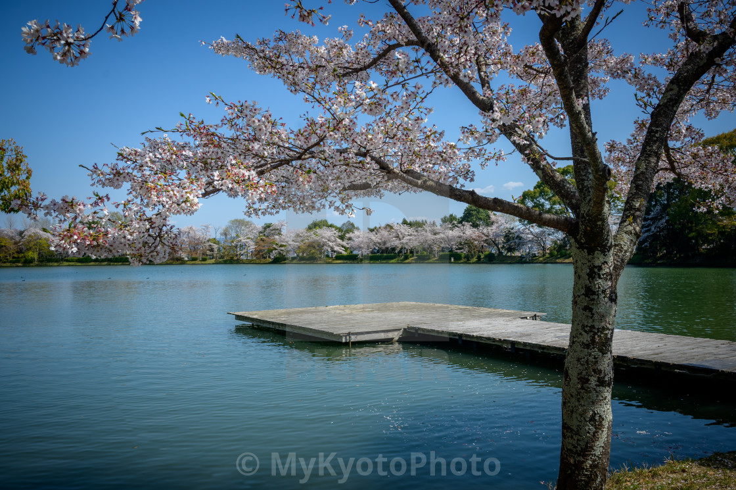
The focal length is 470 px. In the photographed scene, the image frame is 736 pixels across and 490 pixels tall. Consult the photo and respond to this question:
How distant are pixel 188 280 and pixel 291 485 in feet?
143

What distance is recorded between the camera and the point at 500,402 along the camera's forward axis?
32.2ft

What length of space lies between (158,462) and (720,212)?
51.0 m

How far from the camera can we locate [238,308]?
24.5 m

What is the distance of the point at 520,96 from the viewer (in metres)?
6.34

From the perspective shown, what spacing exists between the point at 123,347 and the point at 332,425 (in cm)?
1005

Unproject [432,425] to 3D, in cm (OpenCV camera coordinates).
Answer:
(118, 330, 857)

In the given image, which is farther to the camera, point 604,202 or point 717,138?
point 717,138

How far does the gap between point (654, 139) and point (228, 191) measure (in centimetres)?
472

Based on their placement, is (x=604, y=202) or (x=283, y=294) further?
(x=283, y=294)

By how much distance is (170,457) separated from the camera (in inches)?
293

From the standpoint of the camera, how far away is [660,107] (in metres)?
5.01

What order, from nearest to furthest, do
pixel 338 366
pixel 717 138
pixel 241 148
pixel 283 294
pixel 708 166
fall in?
pixel 241 148, pixel 708 166, pixel 338 366, pixel 283 294, pixel 717 138

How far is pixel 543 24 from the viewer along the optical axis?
156 inches

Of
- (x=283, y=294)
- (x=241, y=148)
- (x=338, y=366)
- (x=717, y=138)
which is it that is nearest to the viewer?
(x=241, y=148)

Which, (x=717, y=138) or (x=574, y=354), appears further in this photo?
(x=717, y=138)

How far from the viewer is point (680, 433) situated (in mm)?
7914

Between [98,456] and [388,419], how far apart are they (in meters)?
4.92

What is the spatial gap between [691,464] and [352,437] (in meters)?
4.92

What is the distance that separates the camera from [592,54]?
7652 millimetres

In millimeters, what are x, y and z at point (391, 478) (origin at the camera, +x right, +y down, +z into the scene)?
(346, 3360, 6762)

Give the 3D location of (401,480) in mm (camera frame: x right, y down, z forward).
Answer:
(474, 3357, 6699)

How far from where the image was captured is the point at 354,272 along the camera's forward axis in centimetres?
5694
